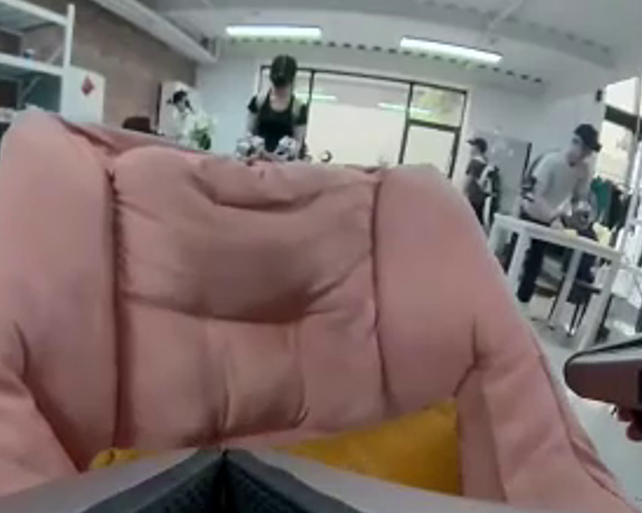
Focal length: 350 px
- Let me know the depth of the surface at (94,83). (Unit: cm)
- 249.4cm
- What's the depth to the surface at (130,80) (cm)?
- 368.0cm
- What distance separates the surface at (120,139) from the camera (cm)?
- 38.8cm
